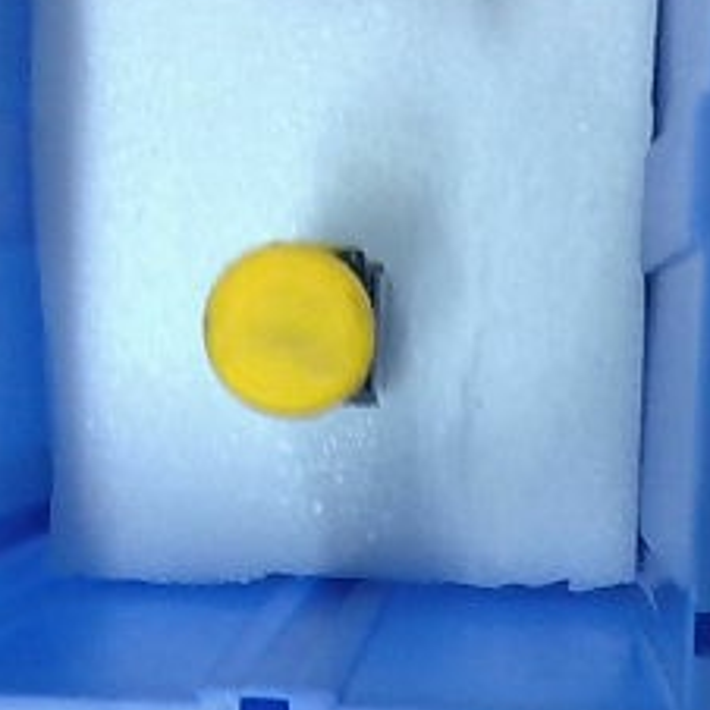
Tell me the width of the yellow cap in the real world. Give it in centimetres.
Looks like 3.8 cm.
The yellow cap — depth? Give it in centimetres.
Approximately 32.7 cm.
